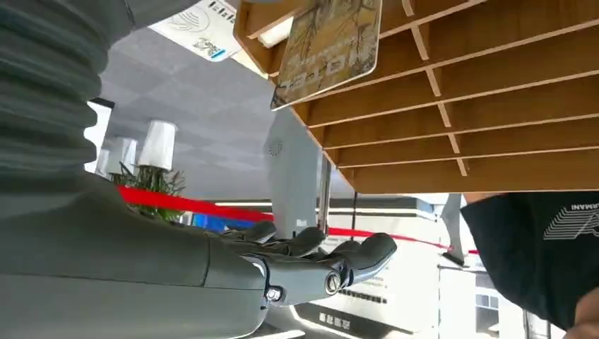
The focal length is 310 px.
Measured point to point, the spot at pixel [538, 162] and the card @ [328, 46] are 171 millimetres apart.
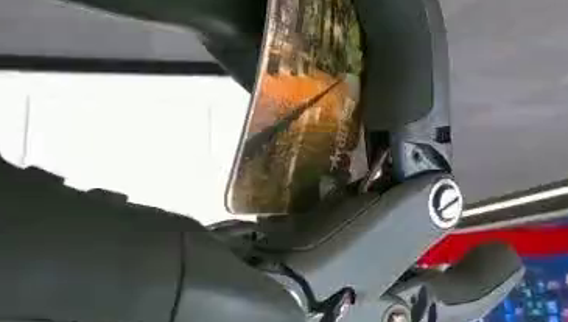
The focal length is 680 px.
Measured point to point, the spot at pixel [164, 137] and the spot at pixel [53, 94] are 452 millimetres apart.
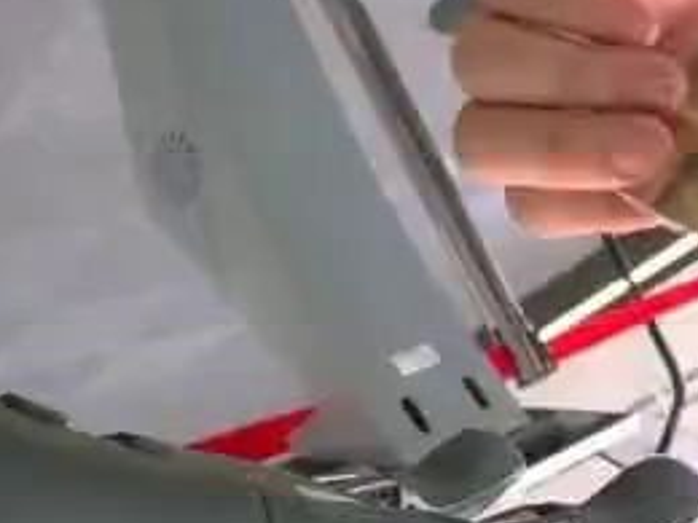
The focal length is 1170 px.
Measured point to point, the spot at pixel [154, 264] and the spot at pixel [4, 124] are 1247 millimetres apart.
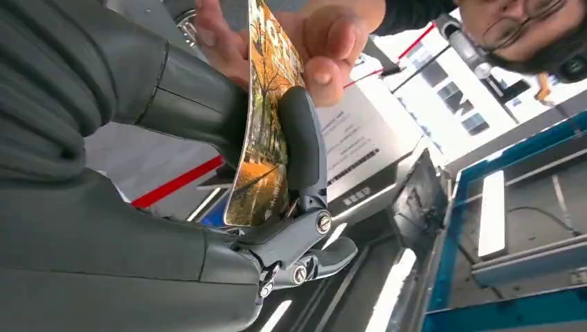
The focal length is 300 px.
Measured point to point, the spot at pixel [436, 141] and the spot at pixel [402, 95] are 1121 millimetres apart.
